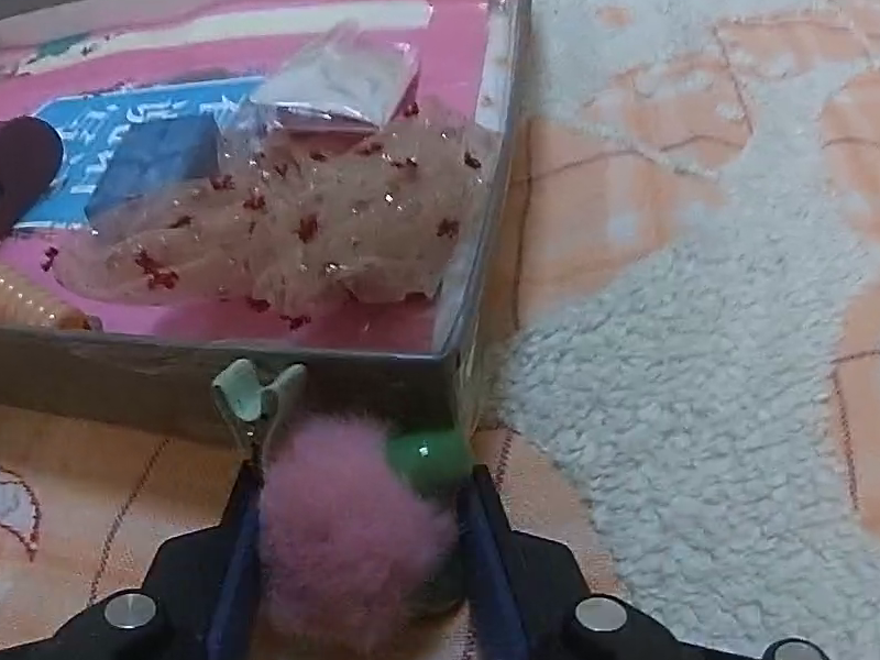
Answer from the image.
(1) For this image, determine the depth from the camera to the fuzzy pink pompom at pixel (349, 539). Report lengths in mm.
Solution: 97 mm
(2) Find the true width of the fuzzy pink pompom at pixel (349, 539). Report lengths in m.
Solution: 0.029 m
